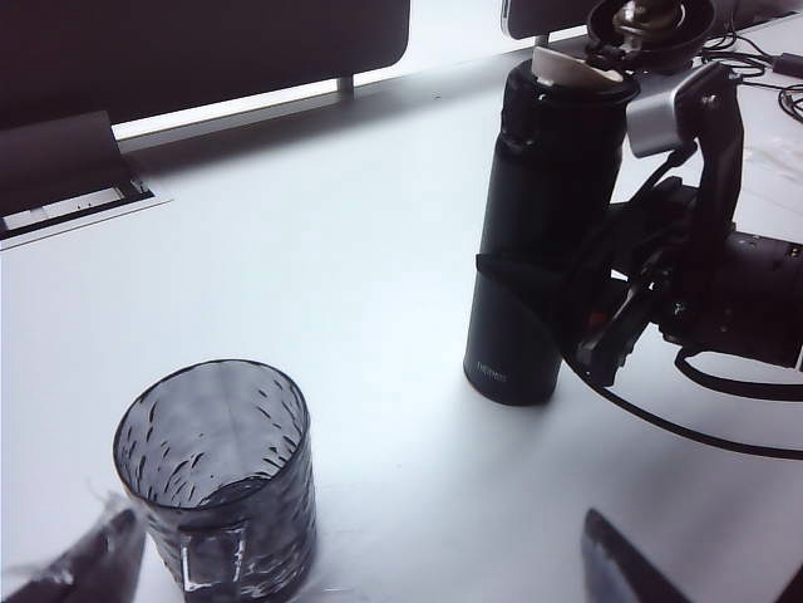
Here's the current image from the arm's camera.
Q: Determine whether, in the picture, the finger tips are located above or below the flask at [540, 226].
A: below
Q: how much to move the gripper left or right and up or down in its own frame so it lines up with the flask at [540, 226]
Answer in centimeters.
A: right 7, down 3
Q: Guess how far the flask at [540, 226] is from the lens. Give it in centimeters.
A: 29
